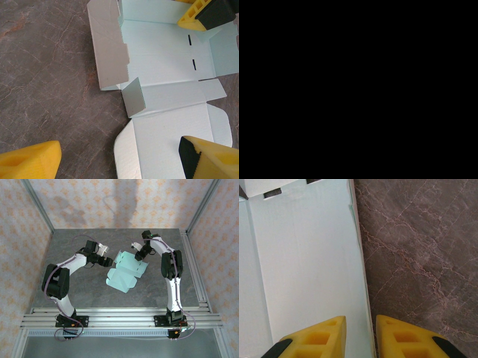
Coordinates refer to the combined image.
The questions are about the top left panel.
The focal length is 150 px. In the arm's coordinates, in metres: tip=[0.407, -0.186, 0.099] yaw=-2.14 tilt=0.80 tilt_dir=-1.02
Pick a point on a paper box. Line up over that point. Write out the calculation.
Paper box: pixel (164, 48)
Where the gripper would land: (90, 136)
Offset right in the picture: about 0.115 m
Offset up in the picture: about 0.134 m
Picture right, in the arm's axes = (cos(yaw), sin(yaw)) = (cos(-2.14), sin(-2.14)) = (-0.539, -0.842)
Picture up, in the arm's axes = (-sin(yaw), cos(yaw)) = (0.842, -0.539)
Move = offset right * picture right + offset up * picture up = 0.115 * (-0.539, -0.842) + 0.134 * (0.842, -0.539) = (0.051, -0.169) m
Goal = tip + move = (0.407, -0.186) + (0.051, -0.169) = (0.458, -0.355) m
Length of the move = sqrt(0.051^2 + (-0.169)^2) = 0.177 m
Already lined up (within 0.02 m)? 0.177 >= 0.02, so no
